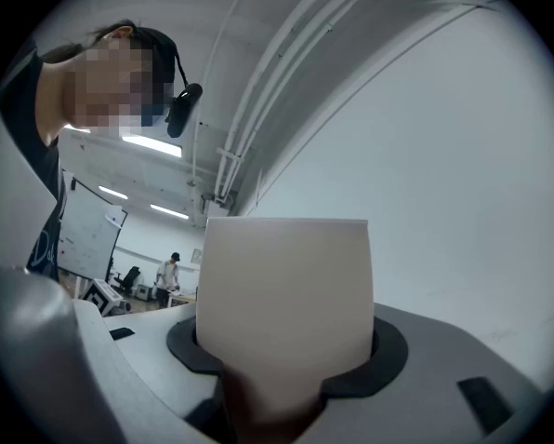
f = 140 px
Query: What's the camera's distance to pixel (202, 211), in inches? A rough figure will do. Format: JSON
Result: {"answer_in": 139}
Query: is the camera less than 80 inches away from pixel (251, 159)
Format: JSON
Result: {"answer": false}
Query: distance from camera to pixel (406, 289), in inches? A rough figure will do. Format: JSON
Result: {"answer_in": 9}
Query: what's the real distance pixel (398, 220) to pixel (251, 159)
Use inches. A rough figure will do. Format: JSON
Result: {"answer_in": 110}
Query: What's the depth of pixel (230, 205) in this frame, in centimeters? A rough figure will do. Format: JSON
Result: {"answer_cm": 327}
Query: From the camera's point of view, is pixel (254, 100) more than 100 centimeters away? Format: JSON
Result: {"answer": true}
